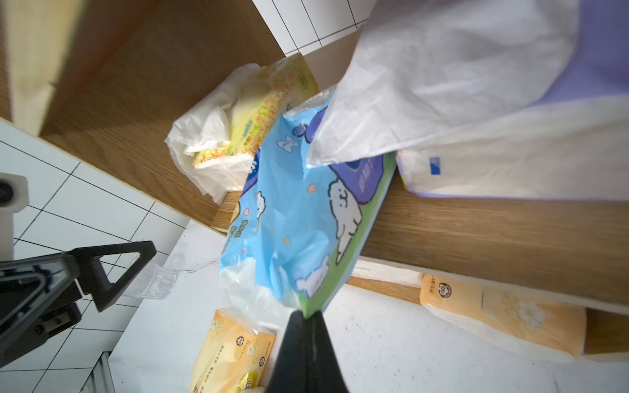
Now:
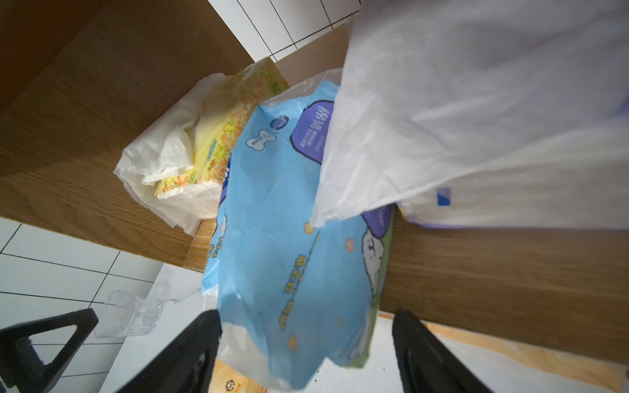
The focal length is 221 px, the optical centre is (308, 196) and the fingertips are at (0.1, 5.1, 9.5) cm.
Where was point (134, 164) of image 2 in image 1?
[182, 135]
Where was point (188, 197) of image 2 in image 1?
[223, 168]
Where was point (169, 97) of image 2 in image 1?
[211, 79]
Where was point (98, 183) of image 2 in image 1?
[152, 145]
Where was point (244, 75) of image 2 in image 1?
[277, 67]
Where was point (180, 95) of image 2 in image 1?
[220, 78]
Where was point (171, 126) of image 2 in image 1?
[213, 105]
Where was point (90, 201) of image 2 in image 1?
[145, 159]
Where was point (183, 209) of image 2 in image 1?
[215, 180]
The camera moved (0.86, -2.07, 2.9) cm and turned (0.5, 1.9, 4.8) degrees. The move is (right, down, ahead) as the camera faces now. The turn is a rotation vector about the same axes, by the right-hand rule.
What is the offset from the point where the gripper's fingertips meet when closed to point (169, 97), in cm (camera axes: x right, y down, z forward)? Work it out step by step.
Match in image 1: (211, 79)
Lens distortion: small
Corrected for the turn = (211, 79) rotated by (-0.5, -1.9, -4.8) degrees = (193, 89)
Shift in x = 193 - 169 = 24 px
Pixels from centre = 193 - 308 = -115 px
Depth = (focal length * move right - pixels from centre * move ahead) / shift = (221 * 0.86 - (-115) * 2.9) / 24 = (190.06 - (-333.5)) / 24 = 523.56 / 24 = 21.8 cm
Right of the camera ~ -13.7 cm
Down from the camera ~ -9.2 cm
From the fingertips = (right, down, depth) - fingertips = (-13.7, -9.2, 21.8) - (0.1, 5.1, 9.5) = (-13.8, -14.3, 12.3) cm
Is that point where the fingertips would close? no
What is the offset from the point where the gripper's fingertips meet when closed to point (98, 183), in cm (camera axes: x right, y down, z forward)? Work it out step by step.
Match in image 1: (152, 145)
Lens distortion: small
Corrected for the turn = (152, 145) rotated by (-0.5, -1.9, -4.8) degrees = (137, 160)
Shift in x = 137 - 98 = 39 px
Pixels from centre = 137 - 308 = -171 px
Depth = (focal length * move right - pixels from centre * move ahead) / shift = (221 * 0.86 - (-171) * 2.9) / 39 = (190.06 - (-495.9)) / 39 = 685.96 / 39 = 17.6 cm
Right of the camera = (x - centre x) * depth / focal length = (98 - 308) * 17.6 / 221 = -16.7 cm
Down from the camera = (y - centre y) * depth / focal length = (183 - 196) * 17.6 / 221 = -1.0 cm
From the fingertips = (right, down, depth) - fingertips = (-16.7, -1.0, 17.6) - (0.1, 5.1, 9.5) = (-16.8, -6.1, 8.1) cm
Is that point where the fingertips would close? no
